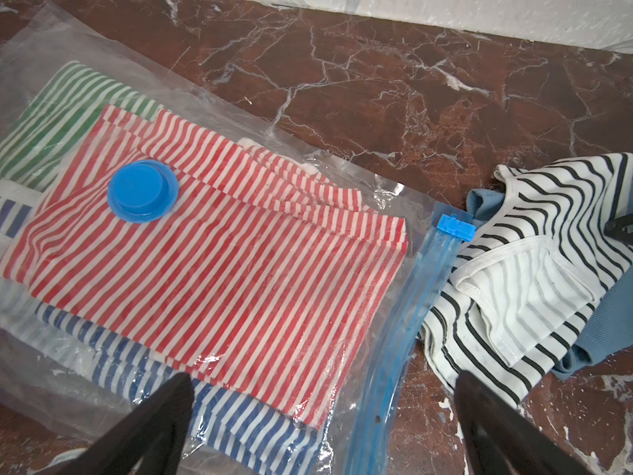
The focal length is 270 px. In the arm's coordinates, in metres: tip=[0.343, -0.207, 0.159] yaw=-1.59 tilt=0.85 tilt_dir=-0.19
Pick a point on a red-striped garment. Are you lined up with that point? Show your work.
Red-striped garment: at (247, 284)
Where the gripper would land if lowered straight down: (291, 362)
Gap right in the image ≈ -0.039 m
Gap up in the image ≈ 0.057 m
Image right, in the arm's axes = (cos(yaw), sin(yaw)) = (cos(-1.59), sin(-1.59)) = (-0.019, -1.000)
Image up, in the arm's axes = (-sin(yaw), cos(yaw)) = (1.000, -0.019)
Move = gap right × image right + gap up × image up = -0.039 × (-0.019, -1.000) + 0.057 × (1.000, -0.019) = (0.058, 0.038) m
Goal = tip + move = (0.343, -0.207) + (0.058, 0.038) = (0.401, -0.169) m
Length of the move = √(0.058² + 0.038²) = 0.069 m
Lined up (within 0.02 m)? 0.069 ≥ 0.02, so no
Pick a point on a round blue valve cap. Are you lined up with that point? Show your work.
Round blue valve cap: at (142, 193)
Where the gripper would land if lowered straight down: (291, 362)
Gap right in the image ≈ -0.126 m
Gap up in the image ≈ 0.120 m
Image right, in the arm's axes = (cos(yaw), sin(yaw)) = (cos(-1.59), sin(-1.59)) = (-0.019, -1.000)
Image up, in the arm's axes = (-sin(yaw), cos(yaw)) = (1.000, -0.019)
Move = gap right × image right + gap up × image up = -0.126 × (-0.019, -1.000) + 0.120 × (1.000, -0.019) = (0.122, 0.124) m
Goal = tip + move = (0.343, -0.207) + (0.122, 0.124) = (0.465, -0.083) m
Length of the move = √(0.122² + 0.124²) = 0.174 m
Lined up (within 0.02 m)? 0.174 ≥ 0.02, so no
